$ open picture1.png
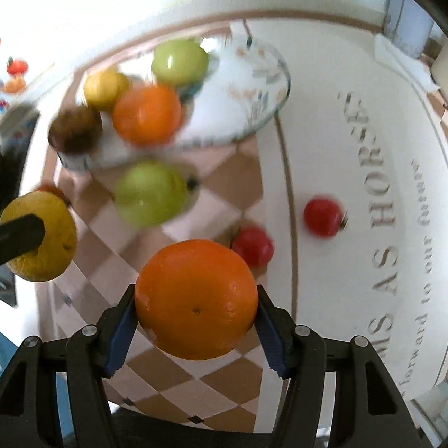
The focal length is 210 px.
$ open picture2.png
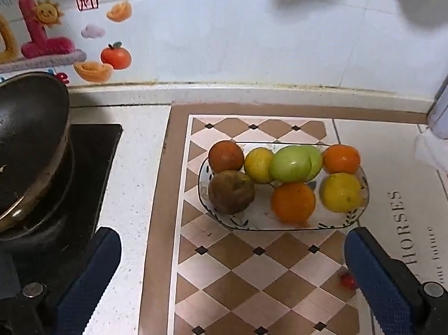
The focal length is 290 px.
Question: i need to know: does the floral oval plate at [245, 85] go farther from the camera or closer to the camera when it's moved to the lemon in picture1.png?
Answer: closer

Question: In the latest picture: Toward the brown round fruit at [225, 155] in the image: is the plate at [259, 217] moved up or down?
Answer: up

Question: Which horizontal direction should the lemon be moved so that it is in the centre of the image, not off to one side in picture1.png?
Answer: right

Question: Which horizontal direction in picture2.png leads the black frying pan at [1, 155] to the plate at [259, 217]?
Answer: right

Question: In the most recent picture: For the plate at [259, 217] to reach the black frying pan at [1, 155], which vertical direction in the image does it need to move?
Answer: up

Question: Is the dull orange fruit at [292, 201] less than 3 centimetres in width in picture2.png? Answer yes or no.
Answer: No.

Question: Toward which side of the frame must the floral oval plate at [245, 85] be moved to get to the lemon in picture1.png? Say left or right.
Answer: left

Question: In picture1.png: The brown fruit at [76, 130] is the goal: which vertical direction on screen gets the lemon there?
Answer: up

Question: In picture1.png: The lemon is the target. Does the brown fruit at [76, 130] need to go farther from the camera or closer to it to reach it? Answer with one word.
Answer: closer

